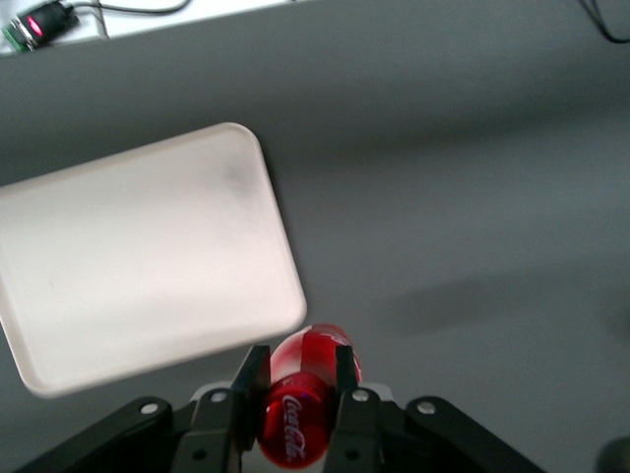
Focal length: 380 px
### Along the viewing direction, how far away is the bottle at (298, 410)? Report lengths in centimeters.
It's about 12.2 cm away.

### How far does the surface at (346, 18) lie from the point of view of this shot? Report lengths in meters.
Maybe 0.457 m.

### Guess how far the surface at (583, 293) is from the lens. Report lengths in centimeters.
48.8 cm.

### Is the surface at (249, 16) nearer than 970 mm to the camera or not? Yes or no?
yes

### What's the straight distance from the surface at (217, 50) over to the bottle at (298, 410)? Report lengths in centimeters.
Close to 45.6 cm.

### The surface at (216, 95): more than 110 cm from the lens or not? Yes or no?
no

